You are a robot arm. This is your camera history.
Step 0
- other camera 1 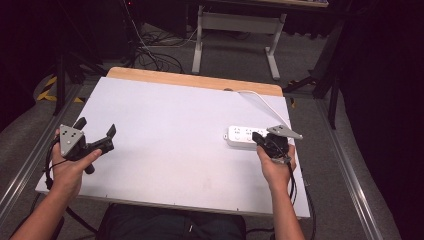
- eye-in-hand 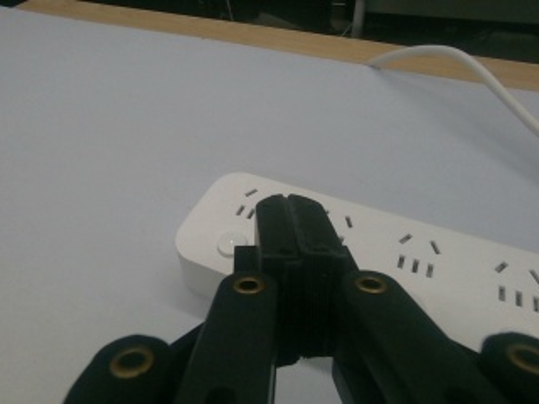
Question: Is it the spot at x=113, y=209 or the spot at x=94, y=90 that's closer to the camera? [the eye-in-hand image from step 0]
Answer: the spot at x=113, y=209

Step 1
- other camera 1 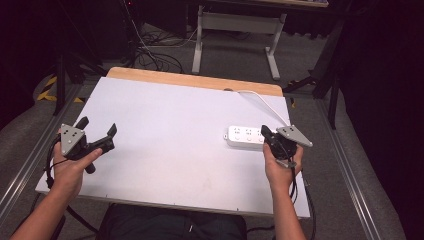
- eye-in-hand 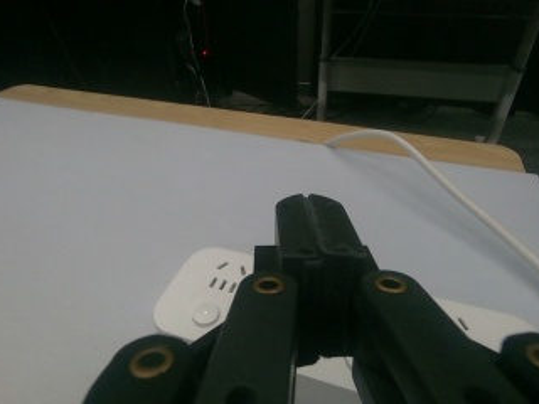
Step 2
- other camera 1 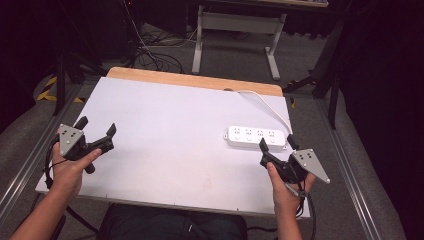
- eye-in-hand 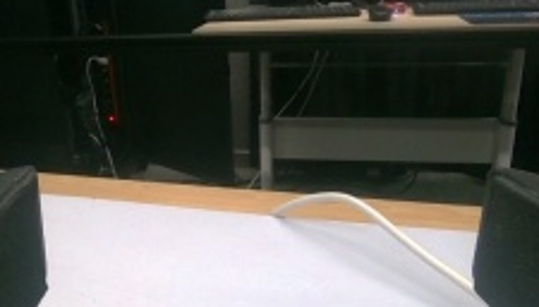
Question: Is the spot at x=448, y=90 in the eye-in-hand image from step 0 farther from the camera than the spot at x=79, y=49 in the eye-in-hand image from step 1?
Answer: no

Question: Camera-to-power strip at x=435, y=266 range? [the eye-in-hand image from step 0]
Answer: 175 mm

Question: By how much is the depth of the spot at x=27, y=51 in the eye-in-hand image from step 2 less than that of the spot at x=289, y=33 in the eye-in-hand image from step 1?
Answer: 678 mm

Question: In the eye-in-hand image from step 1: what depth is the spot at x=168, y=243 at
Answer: 293 mm

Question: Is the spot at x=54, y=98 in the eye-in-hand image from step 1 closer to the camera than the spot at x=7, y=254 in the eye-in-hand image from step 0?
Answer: no

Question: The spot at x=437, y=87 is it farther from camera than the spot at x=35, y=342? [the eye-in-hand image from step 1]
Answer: yes

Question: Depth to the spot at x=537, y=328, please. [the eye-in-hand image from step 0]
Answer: 155 mm

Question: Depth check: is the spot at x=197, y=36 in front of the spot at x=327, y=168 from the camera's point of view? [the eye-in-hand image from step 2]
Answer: yes

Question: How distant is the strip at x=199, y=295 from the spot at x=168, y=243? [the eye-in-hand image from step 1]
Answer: 93 mm

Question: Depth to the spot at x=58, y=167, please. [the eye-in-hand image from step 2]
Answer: 1727 mm

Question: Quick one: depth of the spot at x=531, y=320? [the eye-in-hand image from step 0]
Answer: 158 mm

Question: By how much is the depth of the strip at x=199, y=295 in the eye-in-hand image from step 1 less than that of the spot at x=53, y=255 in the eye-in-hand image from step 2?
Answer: 211 mm

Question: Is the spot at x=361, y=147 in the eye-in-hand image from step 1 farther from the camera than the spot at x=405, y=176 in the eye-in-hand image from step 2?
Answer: no

